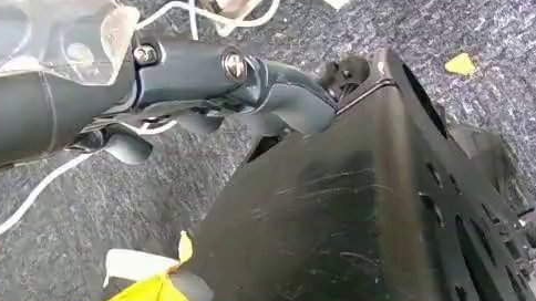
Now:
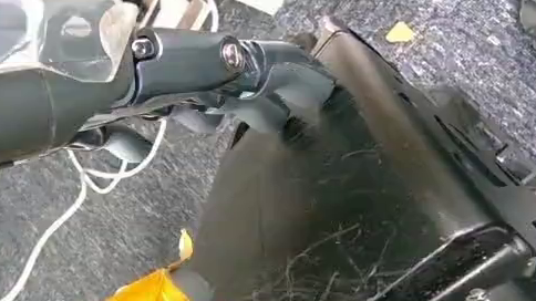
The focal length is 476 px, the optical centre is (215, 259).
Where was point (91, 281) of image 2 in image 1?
[88, 227]
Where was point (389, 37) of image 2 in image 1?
[448, 65]
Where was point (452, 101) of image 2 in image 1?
[491, 149]
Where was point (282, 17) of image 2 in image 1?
[346, 14]
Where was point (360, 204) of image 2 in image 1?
out of view
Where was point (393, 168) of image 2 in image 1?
[389, 293]
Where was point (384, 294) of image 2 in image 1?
out of view
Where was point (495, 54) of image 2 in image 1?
out of view
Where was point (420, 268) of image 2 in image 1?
out of view
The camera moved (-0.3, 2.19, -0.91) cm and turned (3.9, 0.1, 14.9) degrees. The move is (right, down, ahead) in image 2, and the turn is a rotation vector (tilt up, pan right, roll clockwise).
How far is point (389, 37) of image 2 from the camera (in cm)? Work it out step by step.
Same point in image 1: (448, 65)
Lens distortion: small
Without the rotation = (448, 65) rotated by (-3.9, -0.1, -14.9) degrees = (388, 51)
Disparity in y = 51 − 37 = 14 px
Pixels from centre = 51 − 259 = -208 px
Depth = (focal length × move down − pixels from centre × move ahead) / disparity = (476 × 2.19 − (-208) × (-0.91)) / 14 = (1042.44 − 189.28) / 14 = 853.16 / 14 = 60.9 cm
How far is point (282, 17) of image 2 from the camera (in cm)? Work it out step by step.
Same point in image 1: (346, 14)
Lens distortion: small
Without the rotation = (346, 14) rotated by (-3.9, -0.1, -14.9) degrees = (280, 29)
Disparity in y = 29 − 17 = 12 px
Pixels from centre = 29 − 259 = -230 px
Depth = (focal length × move down − pixels from centre × move ahead) / disparity = (476 × 2.19 − (-230) × (-0.91)) / 12 = (1042.44 − 209.3) / 12 = 833.14 / 12 = 69.4 cm
